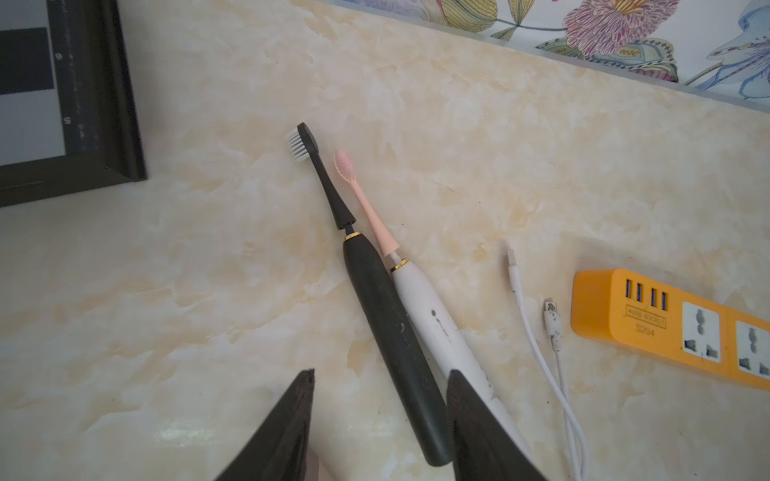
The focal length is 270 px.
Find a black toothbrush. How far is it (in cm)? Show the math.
Position in the image: (383, 317)
Edge pixels: (359, 300), (393, 285)
Size in pixels = sqrt((393 - 359)^2 + (300 - 285)^2) = 37 px
Physical size ≈ 2.4 cm
Depth = focal length * physical size / size in pixels = 270 * 2.4 / 37 = 17.5 cm
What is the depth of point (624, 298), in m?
0.19
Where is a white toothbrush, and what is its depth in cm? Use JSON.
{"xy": [433, 320], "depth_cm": 16.8}
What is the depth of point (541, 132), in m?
0.24
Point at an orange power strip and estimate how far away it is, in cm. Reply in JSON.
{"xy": [649, 317], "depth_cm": 18.9}
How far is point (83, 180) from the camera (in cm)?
15.3
